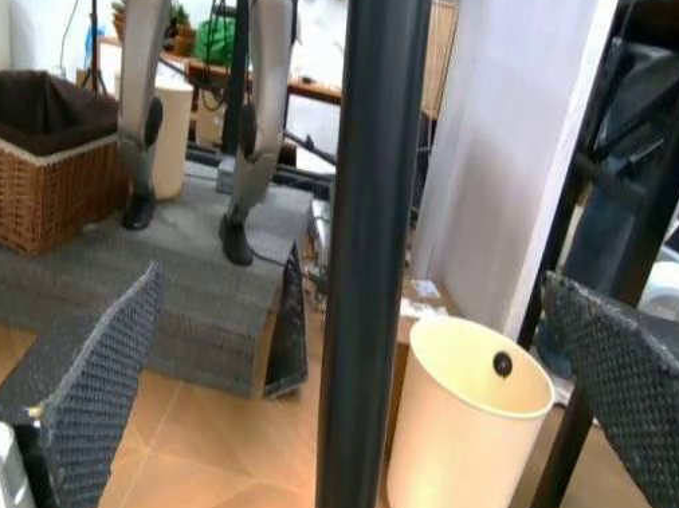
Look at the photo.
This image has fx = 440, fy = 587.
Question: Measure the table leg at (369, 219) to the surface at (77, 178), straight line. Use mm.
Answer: 992 millimetres

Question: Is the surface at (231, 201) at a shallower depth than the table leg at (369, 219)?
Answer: no

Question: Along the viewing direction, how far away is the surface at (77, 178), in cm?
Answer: 99.4 centimetres

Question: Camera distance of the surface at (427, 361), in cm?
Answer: 77.7 centimetres

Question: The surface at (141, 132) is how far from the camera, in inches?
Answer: 37.8 inches

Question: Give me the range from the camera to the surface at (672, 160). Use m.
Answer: 0.621 metres

